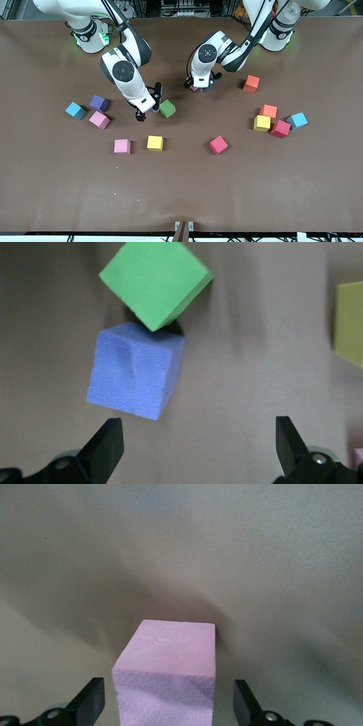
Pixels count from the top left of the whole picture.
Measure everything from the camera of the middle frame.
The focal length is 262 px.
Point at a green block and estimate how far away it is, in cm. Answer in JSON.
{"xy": [156, 278], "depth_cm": 18.4}
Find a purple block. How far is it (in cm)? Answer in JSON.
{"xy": [138, 373], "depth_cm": 19.5}
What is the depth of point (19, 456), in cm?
27.5
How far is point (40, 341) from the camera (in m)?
0.26
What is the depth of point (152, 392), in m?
0.20
